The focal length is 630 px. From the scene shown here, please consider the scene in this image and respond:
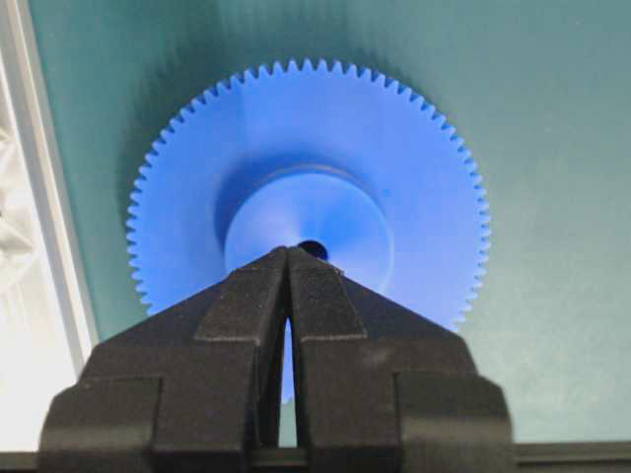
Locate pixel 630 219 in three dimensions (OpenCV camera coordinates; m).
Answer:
(0.117, -0.005, 0.224)

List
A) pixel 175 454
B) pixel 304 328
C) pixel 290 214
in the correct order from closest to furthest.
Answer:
pixel 175 454, pixel 304 328, pixel 290 214

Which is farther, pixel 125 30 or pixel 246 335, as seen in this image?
pixel 125 30

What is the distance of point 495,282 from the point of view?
0.230m

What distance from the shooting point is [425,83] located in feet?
0.686

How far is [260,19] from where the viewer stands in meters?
0.202

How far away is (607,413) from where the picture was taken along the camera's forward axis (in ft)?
0.810

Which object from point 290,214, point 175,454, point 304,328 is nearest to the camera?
point 175,454

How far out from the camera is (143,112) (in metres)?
0.211

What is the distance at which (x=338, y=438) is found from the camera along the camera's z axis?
79 mm

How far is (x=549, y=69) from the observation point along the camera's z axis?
0.684ft

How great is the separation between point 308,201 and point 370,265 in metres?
0.030

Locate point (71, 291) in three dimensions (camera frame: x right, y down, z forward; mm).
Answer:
(-81, 21, 217)

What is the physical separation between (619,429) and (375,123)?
6.36 inches

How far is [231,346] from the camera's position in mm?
95

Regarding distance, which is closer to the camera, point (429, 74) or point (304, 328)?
point (304, 328)

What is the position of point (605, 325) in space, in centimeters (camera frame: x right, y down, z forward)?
(11.4, 3.5, 23.6)

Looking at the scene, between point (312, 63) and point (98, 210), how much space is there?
0.090 metres

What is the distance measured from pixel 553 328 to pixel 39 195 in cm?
18.7

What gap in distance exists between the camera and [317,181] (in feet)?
0.643

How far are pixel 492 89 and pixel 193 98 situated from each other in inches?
3.94

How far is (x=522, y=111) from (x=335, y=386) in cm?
15.4

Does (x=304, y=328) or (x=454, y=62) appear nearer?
(x=304, y=328)
